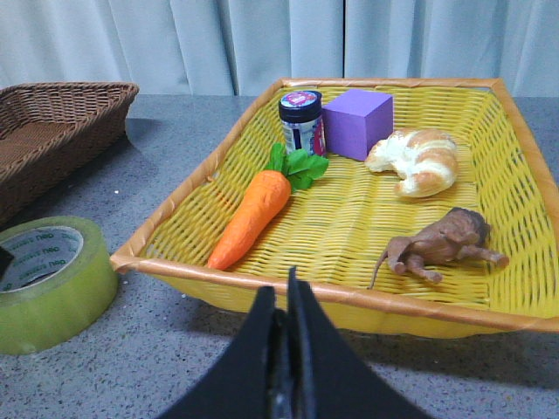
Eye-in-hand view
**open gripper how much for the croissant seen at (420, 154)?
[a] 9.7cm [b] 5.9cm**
[a] 9.7cm

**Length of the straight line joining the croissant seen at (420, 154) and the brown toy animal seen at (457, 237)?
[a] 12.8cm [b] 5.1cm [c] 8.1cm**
[a] 12.8cm

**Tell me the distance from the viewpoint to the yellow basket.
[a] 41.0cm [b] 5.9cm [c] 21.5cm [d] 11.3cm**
[a] 41.0cm

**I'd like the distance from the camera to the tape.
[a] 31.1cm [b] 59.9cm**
[a] 31.1cm

